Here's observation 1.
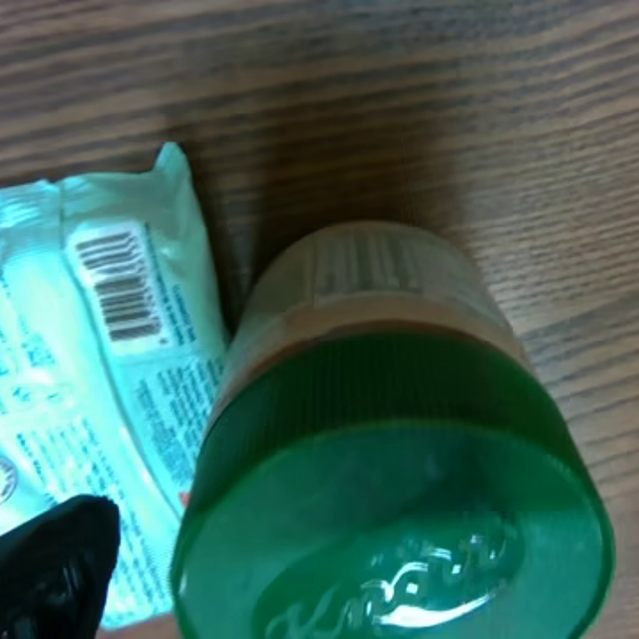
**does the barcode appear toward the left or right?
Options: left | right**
left

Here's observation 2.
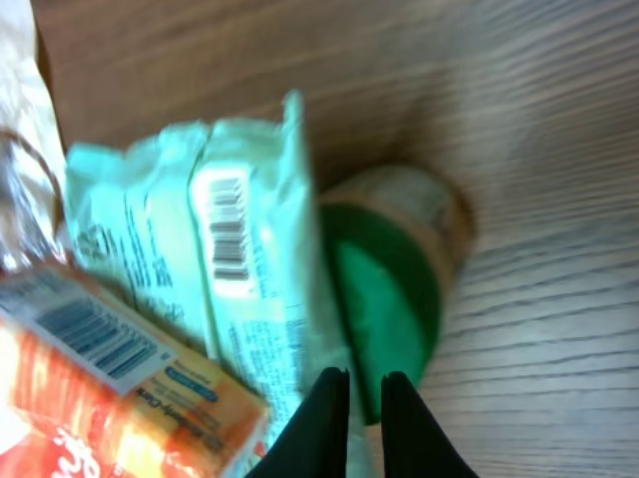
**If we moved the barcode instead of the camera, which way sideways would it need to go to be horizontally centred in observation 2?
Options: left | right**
right

